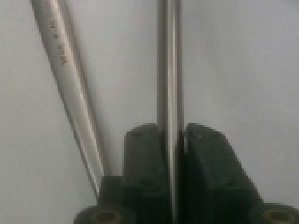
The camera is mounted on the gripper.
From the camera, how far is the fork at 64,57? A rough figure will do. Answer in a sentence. The fork at 64,57 sits about 0.15 meters away.
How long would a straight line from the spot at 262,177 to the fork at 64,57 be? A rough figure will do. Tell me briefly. Roughly 0.09 meters in a straight line.
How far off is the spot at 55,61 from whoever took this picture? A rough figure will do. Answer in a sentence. The camera is 0.15 meters from the spot at 55,61.
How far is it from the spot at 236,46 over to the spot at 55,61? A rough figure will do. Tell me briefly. ~0.07 meters
